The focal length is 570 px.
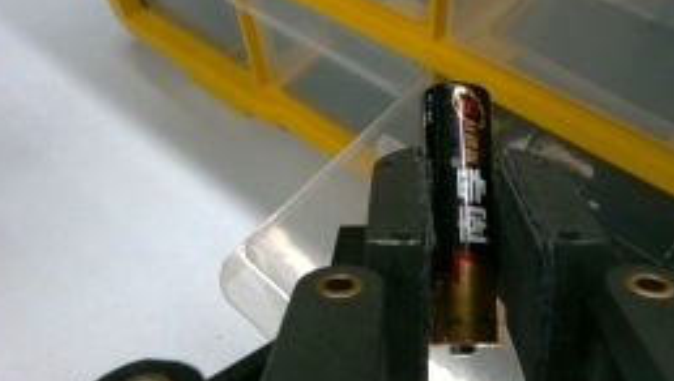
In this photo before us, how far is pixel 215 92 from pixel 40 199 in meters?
0.11

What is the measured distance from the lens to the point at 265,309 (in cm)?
18.3

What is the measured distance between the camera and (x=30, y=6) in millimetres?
450

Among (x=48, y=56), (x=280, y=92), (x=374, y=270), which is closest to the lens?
(x=374, y=270)

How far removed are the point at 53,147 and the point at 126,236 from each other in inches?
3.46

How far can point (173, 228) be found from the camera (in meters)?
0.32

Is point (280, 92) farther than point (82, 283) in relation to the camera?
Yes

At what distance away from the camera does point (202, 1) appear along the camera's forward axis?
0.33 meters

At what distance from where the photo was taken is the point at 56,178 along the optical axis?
348 millimetres

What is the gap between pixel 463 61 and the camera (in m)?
0.20

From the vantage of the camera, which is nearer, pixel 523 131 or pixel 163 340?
pixel 523 131

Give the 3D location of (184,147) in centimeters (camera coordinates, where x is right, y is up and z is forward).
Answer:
(-8.9, 2.6, 35.2)

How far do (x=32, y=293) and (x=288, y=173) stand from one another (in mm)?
139

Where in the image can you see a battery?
(461, 228)

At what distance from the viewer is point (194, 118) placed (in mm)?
366

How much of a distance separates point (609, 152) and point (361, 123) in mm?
146

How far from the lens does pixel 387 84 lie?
234mm

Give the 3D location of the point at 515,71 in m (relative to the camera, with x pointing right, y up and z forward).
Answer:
(0.063, 0.042, 0.193)
